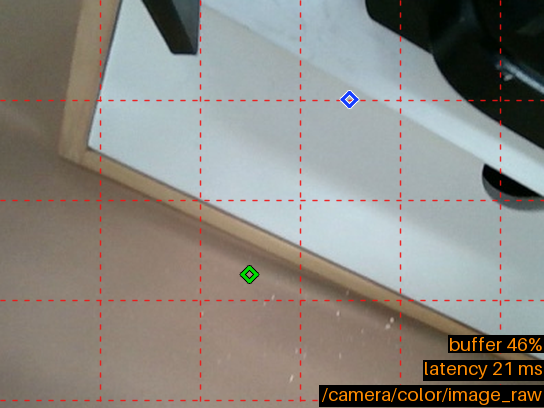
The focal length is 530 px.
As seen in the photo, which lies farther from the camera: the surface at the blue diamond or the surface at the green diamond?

The surface at the green diamond

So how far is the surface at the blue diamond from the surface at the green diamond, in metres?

0.092 m

